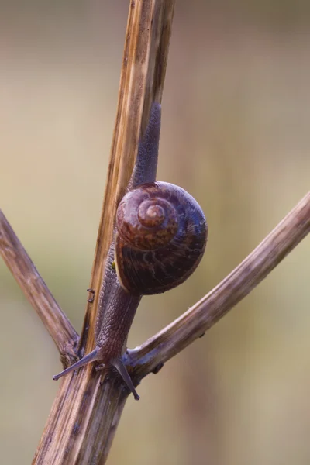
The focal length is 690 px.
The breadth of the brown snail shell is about 0.9 inches.
